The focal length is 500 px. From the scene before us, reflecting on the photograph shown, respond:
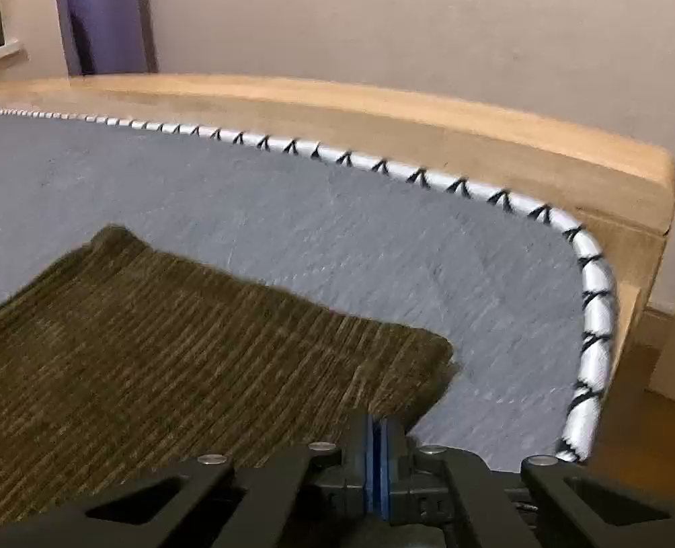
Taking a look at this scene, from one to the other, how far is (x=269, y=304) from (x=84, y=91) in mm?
580

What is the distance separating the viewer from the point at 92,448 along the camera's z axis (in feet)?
0.50

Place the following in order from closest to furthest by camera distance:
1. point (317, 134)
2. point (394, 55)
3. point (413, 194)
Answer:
point (413, 194) < point (317, 134) < point (394, 55)

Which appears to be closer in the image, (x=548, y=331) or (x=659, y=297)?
(x=548, y=331)

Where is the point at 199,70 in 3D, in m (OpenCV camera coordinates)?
(-0.315, -0.457, 1.031)

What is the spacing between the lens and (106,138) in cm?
50.8

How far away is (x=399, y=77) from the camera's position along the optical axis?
76.6 centimetres

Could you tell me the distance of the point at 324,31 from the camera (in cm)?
80.9

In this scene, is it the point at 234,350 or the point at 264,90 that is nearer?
the point at 234,350

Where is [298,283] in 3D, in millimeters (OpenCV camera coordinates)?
(-19, 5, 247)

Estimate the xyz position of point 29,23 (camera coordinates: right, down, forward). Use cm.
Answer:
(-88.8, -71.9, 109.5)

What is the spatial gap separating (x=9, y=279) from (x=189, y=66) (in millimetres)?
915

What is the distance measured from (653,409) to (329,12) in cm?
82.4

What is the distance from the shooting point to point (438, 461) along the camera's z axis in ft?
0.30

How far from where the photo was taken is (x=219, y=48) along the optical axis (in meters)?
0.97

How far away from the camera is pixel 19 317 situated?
0.22m

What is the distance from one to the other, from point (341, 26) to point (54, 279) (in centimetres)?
70.5

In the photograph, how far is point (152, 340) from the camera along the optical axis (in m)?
0.20

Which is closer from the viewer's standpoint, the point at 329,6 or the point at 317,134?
the point at 317,134

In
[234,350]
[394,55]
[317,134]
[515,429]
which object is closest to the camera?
[515,429]

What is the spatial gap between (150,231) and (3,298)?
10.7 cm

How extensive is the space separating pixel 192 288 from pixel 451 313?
4.70 inches

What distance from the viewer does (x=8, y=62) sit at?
1094mm
